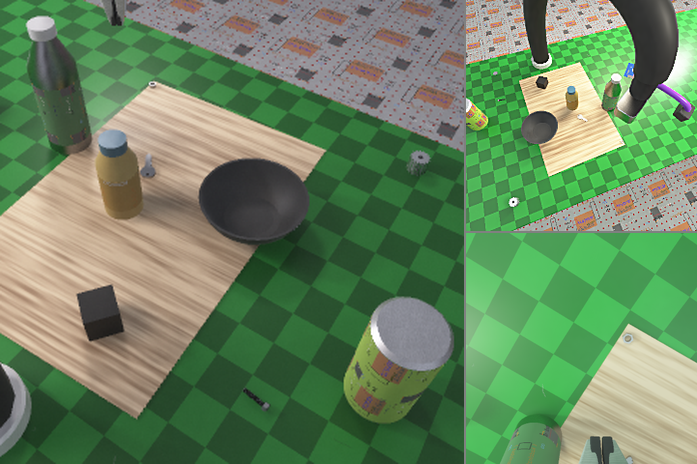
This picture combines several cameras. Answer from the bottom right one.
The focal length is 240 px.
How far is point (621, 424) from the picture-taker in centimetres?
28.2

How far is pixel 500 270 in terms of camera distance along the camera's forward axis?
228mm

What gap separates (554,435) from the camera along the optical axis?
0.263 meters

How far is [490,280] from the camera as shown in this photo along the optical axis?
0.232 m

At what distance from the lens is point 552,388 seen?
27.0 cm

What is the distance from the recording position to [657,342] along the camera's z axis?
0.812ft

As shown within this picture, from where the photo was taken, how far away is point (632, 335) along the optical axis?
246 mm

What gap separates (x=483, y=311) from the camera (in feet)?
0.796

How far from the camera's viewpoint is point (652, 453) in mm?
294
